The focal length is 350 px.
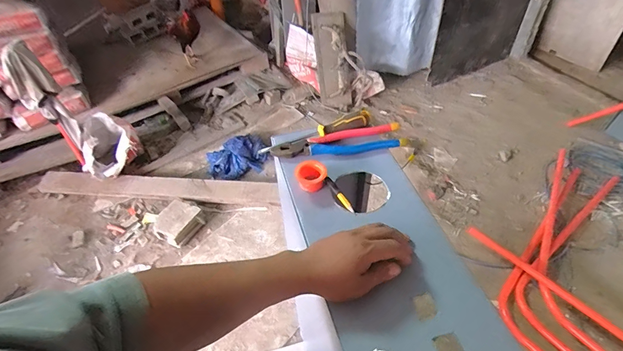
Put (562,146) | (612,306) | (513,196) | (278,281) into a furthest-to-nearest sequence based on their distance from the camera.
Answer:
(562,146) → (513,196) → (612,306) → (278,281)

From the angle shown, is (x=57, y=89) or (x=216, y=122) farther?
(x=216, y=122)

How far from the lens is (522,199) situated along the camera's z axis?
188.8 centimetres

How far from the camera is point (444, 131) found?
233.7cm

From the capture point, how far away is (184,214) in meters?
1.697

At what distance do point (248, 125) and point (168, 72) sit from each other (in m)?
0.754

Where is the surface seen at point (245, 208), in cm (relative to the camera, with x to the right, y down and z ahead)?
(-34.2, 16.9, 178.8)

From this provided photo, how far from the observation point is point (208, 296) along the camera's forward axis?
0.360m

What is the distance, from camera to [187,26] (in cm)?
247.7

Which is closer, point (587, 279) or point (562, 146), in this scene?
point (587, 279)

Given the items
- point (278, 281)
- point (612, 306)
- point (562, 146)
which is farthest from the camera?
point (562, 146)

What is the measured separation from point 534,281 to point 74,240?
2146 mm

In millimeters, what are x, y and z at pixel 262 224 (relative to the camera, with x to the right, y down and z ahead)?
(-248, 248, 1763)

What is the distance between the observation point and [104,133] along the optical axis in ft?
6.042

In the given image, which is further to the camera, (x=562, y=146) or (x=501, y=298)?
(x=562, y=146)

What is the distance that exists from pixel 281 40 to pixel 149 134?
1.166 metres

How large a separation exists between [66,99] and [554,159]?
2931mm

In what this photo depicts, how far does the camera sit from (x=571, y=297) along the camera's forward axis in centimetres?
146.6

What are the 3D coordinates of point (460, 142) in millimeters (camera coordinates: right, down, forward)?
(959, -215, 2241)

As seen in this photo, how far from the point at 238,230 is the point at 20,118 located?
4.511ft

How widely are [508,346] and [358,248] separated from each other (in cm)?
21.0

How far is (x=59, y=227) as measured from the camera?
5.814ft

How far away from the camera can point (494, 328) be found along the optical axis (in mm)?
428
